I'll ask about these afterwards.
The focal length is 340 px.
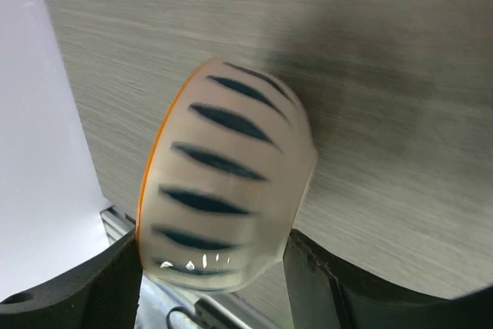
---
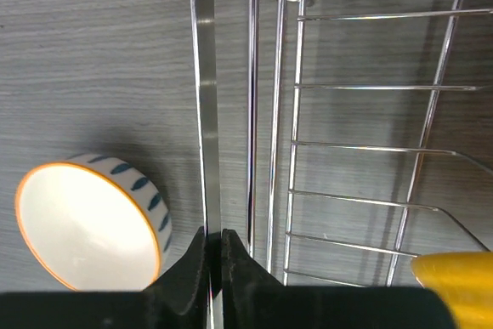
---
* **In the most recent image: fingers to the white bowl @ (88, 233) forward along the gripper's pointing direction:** 6.2 centimetres
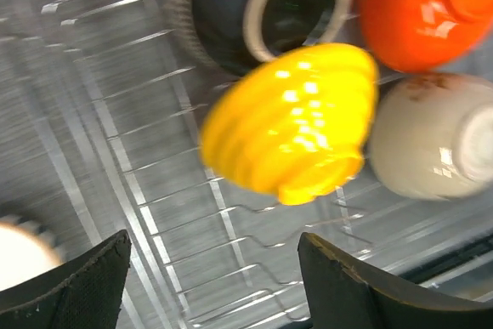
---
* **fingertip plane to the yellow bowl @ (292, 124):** 6.0 centimetres
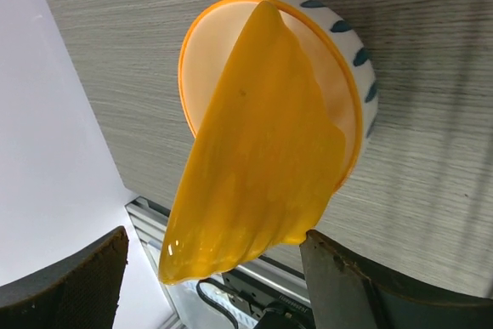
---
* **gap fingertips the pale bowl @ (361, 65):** 9.2 centimetres
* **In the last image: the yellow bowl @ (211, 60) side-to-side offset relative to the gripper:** 0.3 centimetres left
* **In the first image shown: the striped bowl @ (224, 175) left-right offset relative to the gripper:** 0.3 centimetres right
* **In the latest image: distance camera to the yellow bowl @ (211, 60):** 16.3 centimetres
